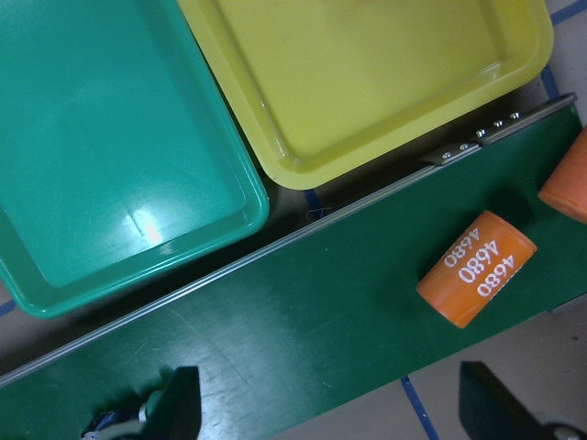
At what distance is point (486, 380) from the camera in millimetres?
129

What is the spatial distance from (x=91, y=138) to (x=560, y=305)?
0.430m

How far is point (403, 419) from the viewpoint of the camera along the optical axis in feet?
1.477

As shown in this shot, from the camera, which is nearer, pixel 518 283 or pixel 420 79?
pixel 518 283

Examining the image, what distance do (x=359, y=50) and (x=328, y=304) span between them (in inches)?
8.64

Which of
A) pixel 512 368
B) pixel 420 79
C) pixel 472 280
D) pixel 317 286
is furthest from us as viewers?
pixel 512 368

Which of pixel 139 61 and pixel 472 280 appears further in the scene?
pixel 139 61

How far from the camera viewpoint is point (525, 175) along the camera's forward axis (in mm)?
331

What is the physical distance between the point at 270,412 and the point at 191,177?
0.219 metres

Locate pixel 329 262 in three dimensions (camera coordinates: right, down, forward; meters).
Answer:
(0.025, 0.037, 0.342)

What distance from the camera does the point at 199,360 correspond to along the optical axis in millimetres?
358

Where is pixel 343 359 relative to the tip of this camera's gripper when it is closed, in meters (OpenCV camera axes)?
(0.027, 0.061, 0.200)

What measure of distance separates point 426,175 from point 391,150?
0.069 meters

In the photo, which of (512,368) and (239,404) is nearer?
(239,404)

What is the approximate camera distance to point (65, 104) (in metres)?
0.372

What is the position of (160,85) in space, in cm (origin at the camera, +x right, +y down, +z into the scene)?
(-12.1, -11.5, 37.0)

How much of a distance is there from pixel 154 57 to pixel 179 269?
194 millimetres

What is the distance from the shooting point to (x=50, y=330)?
16.54 inches

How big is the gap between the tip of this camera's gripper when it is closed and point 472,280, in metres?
0.192

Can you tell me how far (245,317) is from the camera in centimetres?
35.1

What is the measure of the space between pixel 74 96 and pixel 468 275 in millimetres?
359

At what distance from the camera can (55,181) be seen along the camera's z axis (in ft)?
1.266

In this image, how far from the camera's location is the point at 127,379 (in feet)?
1.180

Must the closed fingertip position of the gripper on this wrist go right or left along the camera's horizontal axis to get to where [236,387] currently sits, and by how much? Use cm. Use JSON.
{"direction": "left", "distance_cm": 6.5}

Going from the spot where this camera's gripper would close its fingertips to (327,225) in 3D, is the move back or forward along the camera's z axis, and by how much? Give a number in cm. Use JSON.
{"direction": "forward", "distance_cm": 17.7}

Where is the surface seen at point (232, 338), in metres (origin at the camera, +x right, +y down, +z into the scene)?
(-0.055, 0.102, 0.355)

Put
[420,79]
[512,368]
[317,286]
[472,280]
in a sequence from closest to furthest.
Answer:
[472,280]
[317,286]
[420,79]
[512,368]
